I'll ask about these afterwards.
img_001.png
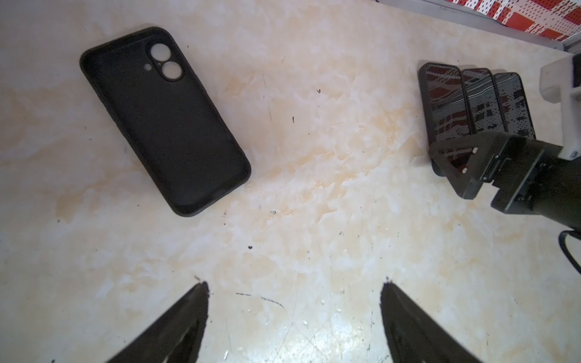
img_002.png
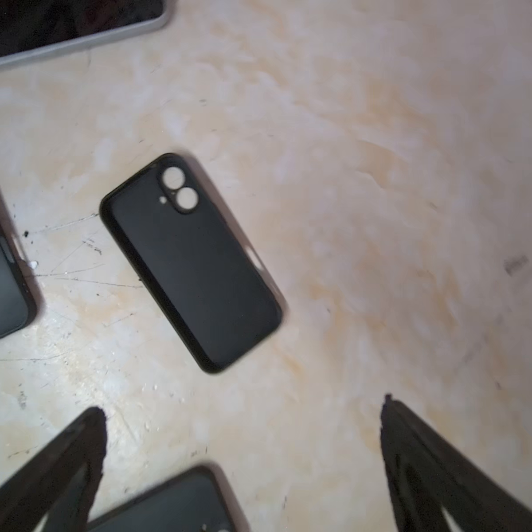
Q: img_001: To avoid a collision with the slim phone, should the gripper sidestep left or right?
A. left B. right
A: A
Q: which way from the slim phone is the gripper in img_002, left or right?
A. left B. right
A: B
